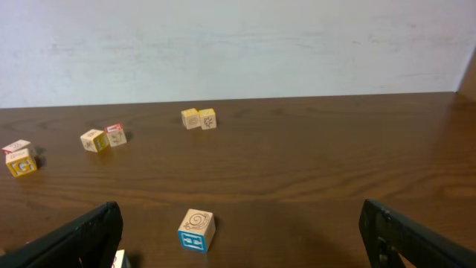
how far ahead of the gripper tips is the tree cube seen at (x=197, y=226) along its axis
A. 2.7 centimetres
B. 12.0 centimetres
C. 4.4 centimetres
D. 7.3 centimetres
B
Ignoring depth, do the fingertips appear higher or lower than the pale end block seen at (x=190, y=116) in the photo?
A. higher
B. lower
B
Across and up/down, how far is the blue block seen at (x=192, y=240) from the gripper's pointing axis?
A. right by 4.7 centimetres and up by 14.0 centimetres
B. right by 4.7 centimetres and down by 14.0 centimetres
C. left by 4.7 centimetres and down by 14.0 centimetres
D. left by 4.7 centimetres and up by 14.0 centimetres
C
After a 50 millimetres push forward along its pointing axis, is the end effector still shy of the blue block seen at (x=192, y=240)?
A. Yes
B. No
A
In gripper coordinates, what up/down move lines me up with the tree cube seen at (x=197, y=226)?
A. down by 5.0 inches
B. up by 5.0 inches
A
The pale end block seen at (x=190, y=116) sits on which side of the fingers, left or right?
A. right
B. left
B
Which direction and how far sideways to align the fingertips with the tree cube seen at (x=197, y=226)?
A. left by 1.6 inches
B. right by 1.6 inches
A
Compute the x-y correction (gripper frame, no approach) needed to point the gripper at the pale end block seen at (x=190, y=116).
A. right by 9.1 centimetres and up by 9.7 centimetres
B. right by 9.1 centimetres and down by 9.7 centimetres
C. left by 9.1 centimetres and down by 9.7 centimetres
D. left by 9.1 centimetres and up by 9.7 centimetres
C
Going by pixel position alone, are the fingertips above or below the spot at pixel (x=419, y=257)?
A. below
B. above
B
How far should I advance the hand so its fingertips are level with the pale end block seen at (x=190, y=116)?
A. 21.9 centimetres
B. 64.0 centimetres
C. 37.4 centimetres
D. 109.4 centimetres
C
